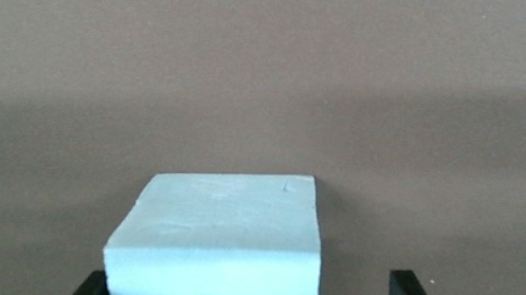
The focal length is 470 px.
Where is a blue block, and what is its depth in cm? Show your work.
Pixel: (214, 256)
Edges: (110, 293), (316, 293)
Size in pixels = 316 - 110 = 206 px
Physical size: about 5.8 cm
Depth = focal length * physical size / size in pixels = 470 * 5.8 / 206 = 13.2 cm
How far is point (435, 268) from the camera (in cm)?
19.6
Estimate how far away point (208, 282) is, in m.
0.130
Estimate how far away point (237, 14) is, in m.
0.170
